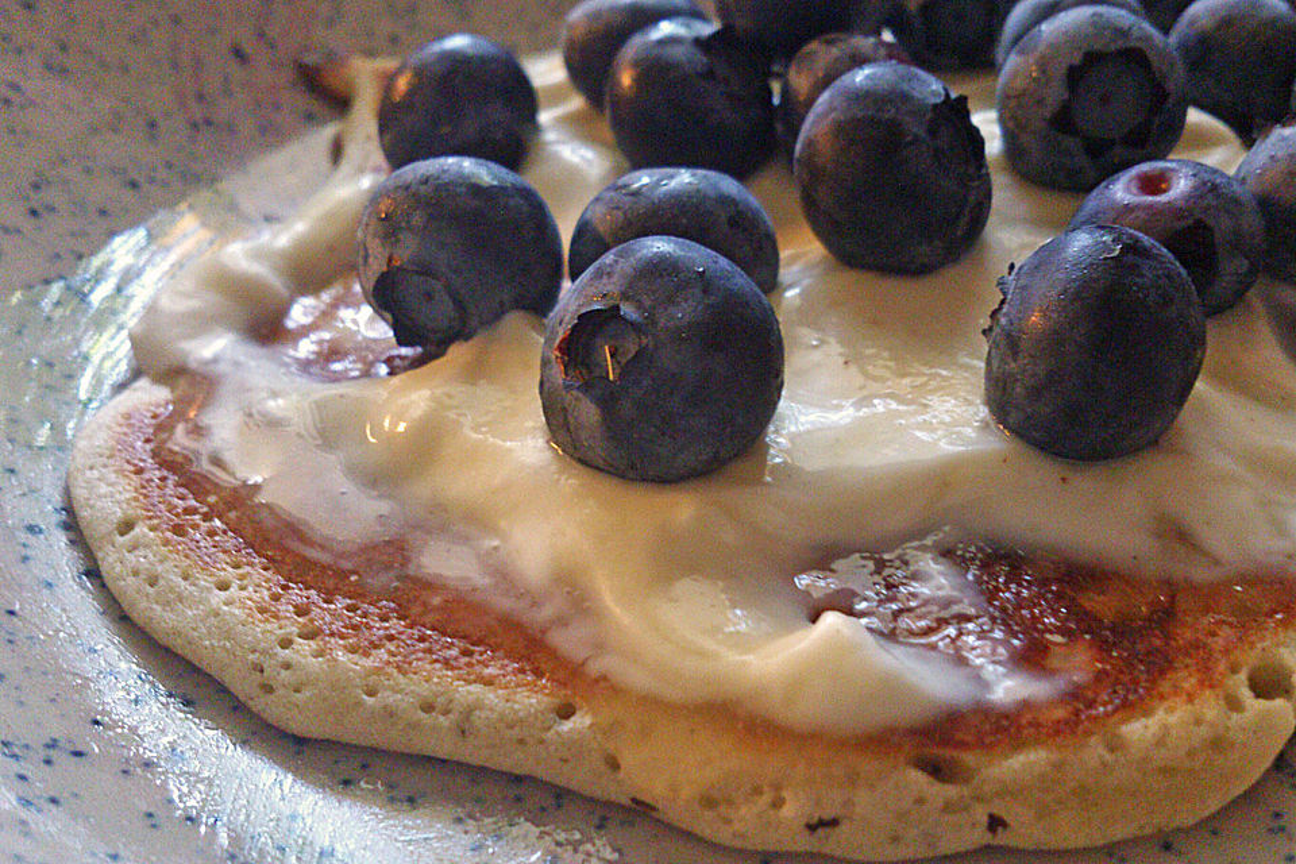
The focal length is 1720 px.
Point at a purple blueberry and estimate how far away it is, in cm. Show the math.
Location: (659, 361)
Opposite edges: (554, 442), (756, 288)
Size in the image = √((756 - 554)² + (442 - 288)²) = 254 px
Physical size ≈ 1.5 cm
Depth = focal length · physical size / size in the image = 1720 · 1.5 / 254 = 10.2 cm
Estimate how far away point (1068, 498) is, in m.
0.10
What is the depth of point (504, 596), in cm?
10.2
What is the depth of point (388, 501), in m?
0.11
